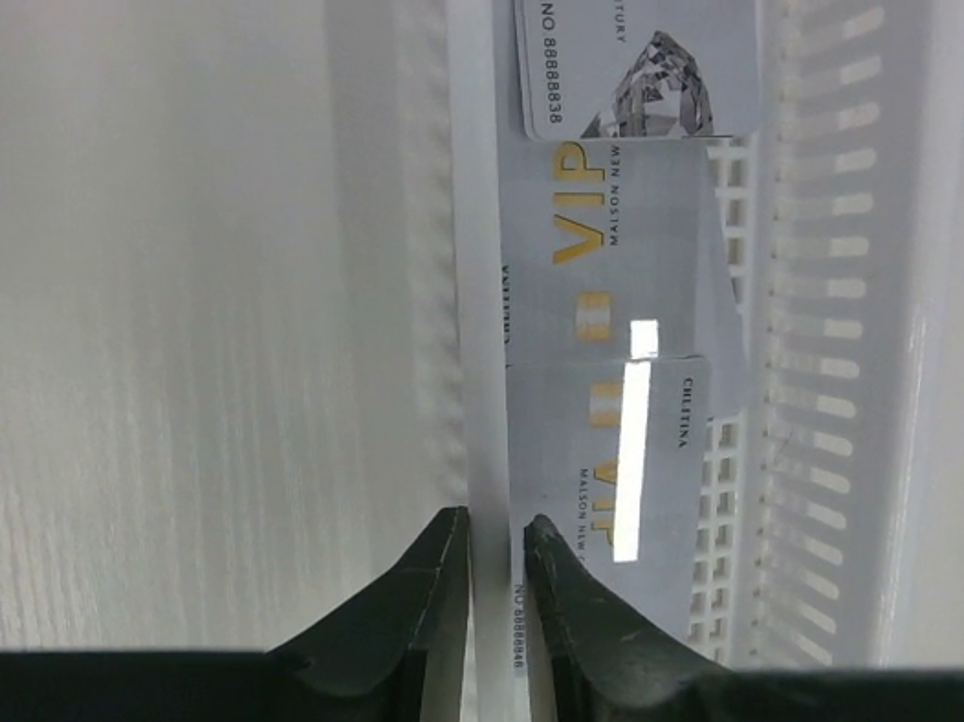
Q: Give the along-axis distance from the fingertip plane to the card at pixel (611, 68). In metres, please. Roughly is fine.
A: 0.08
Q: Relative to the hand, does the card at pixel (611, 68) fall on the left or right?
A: right
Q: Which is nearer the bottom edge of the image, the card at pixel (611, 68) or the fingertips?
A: the fingertips
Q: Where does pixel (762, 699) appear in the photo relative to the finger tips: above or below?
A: below
